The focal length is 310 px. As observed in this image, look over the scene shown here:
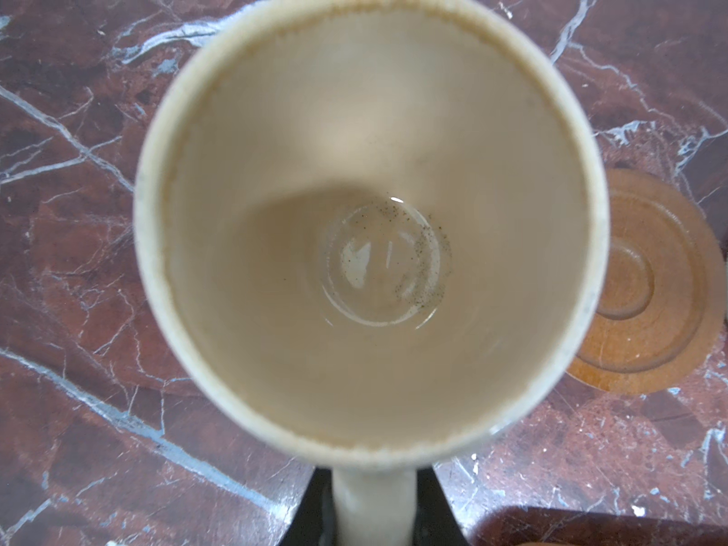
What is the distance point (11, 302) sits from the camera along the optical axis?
17.9 centimetres

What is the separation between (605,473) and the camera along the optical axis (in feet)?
0.511

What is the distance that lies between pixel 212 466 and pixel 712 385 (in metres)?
0.271

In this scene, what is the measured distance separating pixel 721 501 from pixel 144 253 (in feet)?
0.884

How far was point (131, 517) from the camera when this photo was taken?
0.165 metres

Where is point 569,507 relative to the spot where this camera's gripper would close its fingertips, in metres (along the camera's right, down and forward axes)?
(0.104, 0.063, 0.061)

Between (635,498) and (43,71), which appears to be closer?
(635,498)

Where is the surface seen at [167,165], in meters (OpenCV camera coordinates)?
(-0.036, -0.018, 0.057)

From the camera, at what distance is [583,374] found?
15.1cm

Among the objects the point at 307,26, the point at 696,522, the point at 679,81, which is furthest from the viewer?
the point at 679,81

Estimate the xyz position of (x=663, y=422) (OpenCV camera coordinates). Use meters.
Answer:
(0.160, 0.074, 0.157)

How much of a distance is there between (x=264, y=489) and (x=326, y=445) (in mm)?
142

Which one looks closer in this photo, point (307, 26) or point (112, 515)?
point (307, 26)

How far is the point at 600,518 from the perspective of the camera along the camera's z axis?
0.154m

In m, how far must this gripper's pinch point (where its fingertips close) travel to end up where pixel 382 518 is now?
0.033

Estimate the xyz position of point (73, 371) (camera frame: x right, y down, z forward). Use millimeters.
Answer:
(-158, 50, 174)

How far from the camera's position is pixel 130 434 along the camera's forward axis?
0.555ft

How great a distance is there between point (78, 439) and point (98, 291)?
7.4cm

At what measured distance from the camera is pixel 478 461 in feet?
0.521

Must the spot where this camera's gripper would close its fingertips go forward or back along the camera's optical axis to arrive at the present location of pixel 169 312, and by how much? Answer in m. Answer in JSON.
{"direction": "back", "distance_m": 0.039}

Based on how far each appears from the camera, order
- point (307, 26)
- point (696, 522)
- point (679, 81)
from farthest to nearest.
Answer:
point (679, 81) > point (696, 522) > point (307, 26)

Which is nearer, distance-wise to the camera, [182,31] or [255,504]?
[255,504]

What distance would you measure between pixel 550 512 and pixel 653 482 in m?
0.056

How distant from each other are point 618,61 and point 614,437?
0.202m

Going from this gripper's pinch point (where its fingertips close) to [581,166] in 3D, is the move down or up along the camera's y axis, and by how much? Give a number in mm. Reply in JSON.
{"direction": "up", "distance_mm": 69}

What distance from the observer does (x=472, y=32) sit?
57mm

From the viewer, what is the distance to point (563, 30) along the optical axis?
18.0 centimetres
